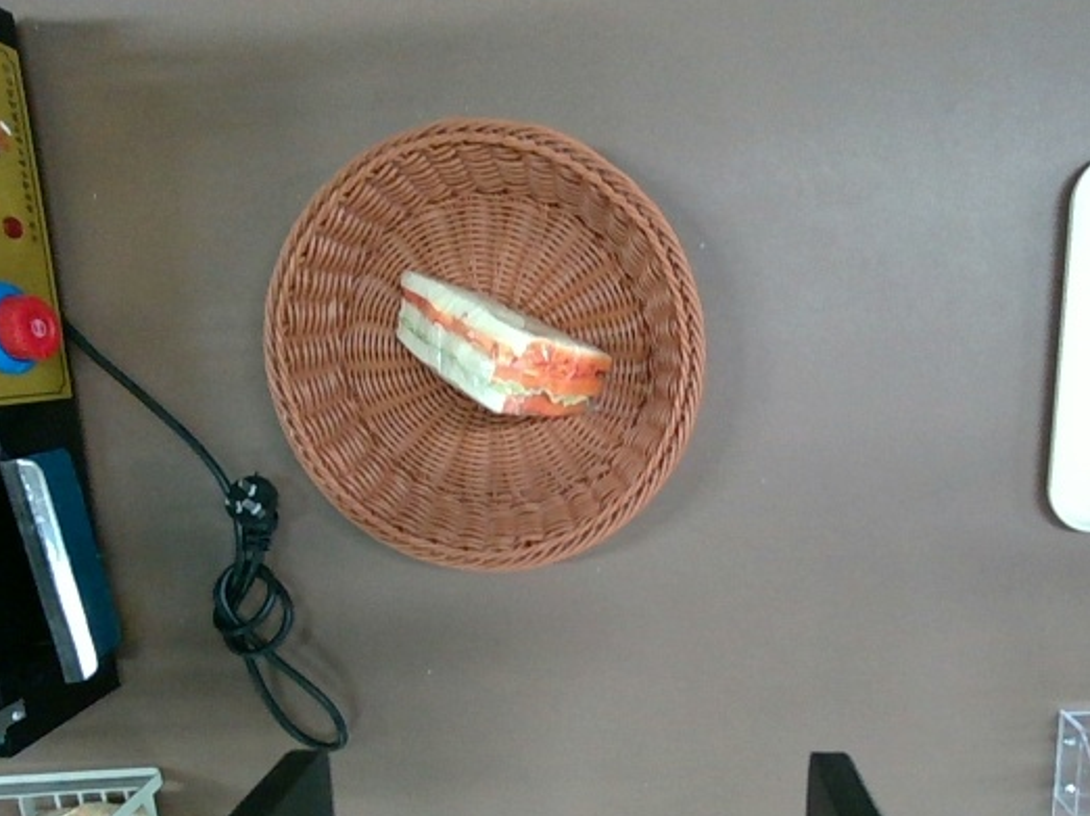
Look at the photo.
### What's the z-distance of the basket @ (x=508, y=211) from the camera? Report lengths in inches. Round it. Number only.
22

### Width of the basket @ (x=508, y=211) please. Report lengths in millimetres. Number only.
289

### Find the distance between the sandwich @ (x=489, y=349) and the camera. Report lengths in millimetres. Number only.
478

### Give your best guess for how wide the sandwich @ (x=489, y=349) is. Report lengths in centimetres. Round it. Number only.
6

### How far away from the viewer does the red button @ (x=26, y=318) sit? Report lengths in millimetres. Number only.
510

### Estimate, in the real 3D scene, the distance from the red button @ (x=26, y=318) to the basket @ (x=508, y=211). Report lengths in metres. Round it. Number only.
0.31

